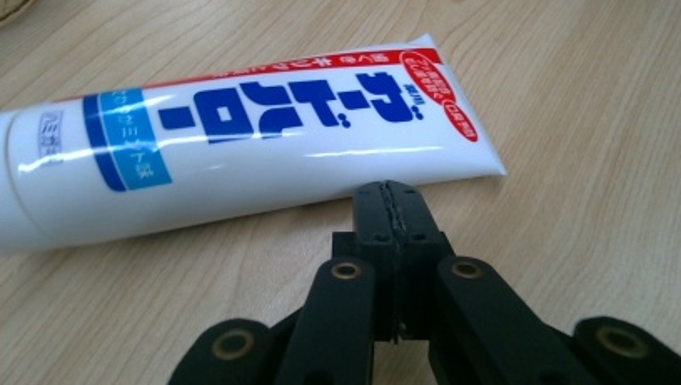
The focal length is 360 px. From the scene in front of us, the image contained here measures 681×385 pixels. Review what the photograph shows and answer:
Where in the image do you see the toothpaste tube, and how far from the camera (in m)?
[242,142], 0.100 m

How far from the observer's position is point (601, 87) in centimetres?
13.6

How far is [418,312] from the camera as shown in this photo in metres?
0.078

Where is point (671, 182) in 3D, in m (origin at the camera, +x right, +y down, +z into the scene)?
(0.113, -0.003, 0.121)

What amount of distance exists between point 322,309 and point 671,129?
14.7 cm

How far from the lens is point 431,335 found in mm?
78

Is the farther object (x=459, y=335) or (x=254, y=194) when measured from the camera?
(x=254, y=194)

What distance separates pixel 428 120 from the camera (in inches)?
4.44

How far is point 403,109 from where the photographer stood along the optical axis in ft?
0.371

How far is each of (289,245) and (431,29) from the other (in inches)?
4.12

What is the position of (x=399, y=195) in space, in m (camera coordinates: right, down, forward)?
(0.015, 0.001, 0.089)

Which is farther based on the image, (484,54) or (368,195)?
(484,54)

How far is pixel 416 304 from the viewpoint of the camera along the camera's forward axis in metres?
0.078

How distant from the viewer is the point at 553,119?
131 millimetres

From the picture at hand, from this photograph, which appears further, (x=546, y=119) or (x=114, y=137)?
(x=546, y=119)

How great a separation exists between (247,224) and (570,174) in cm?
11.0

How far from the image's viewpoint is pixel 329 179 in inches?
3.85

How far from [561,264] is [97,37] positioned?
0.630 feet
